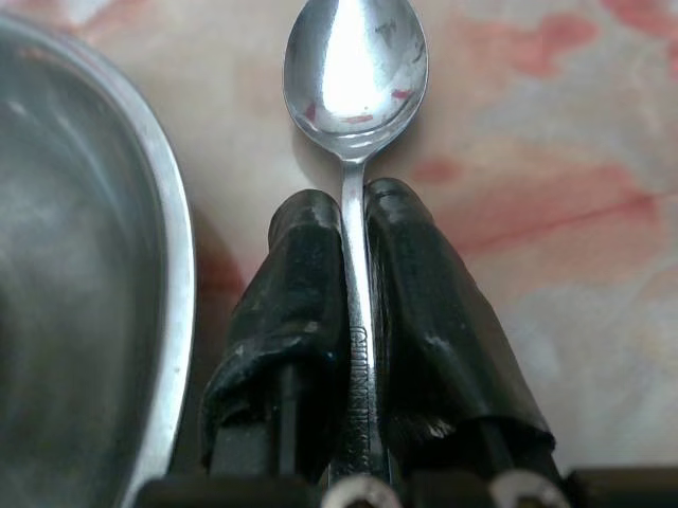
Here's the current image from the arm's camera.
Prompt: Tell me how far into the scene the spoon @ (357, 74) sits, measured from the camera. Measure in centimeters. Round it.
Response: 12

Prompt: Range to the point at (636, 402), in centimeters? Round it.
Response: 9

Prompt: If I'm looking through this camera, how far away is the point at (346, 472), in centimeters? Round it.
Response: 7

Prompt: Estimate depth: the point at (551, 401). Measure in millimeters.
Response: 89

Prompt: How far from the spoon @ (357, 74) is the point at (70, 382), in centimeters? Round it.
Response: 10

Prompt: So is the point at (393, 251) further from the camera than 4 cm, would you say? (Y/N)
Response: Y

